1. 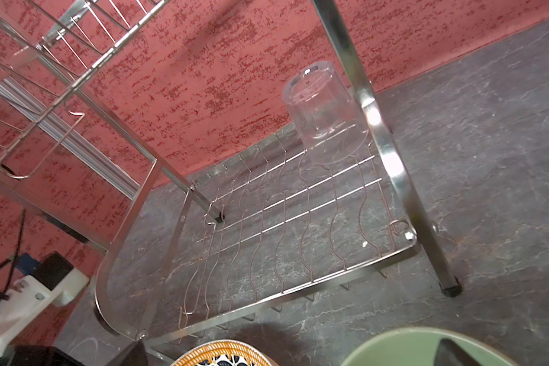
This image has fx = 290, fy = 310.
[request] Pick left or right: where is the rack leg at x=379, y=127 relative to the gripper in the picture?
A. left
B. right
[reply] B.
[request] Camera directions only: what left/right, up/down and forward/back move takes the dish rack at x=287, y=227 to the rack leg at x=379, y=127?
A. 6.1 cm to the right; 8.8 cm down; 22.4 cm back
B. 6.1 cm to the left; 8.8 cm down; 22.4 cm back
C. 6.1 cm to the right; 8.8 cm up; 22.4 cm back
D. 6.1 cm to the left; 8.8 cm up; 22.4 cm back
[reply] C.
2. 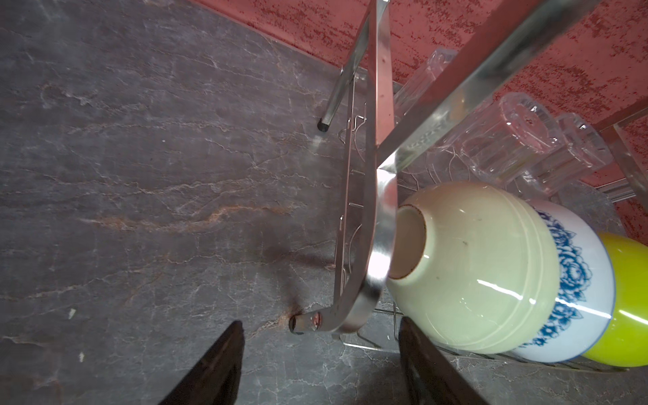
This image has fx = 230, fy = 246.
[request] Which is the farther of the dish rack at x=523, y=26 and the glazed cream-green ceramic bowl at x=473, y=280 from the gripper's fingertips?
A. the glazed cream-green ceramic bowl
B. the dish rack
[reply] B.
